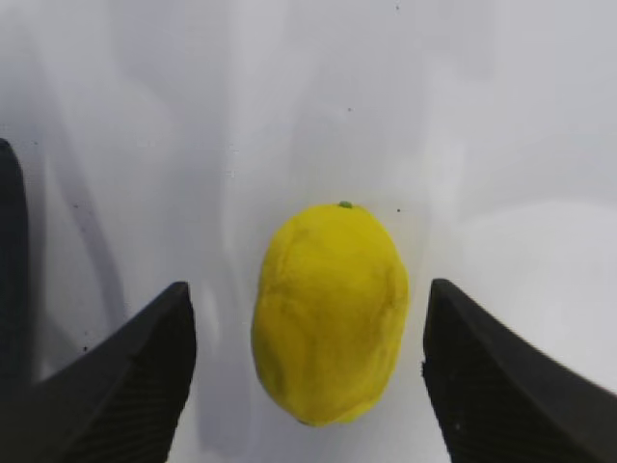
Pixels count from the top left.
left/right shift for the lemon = Right by 0.006 meters
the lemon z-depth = 0.129 meters
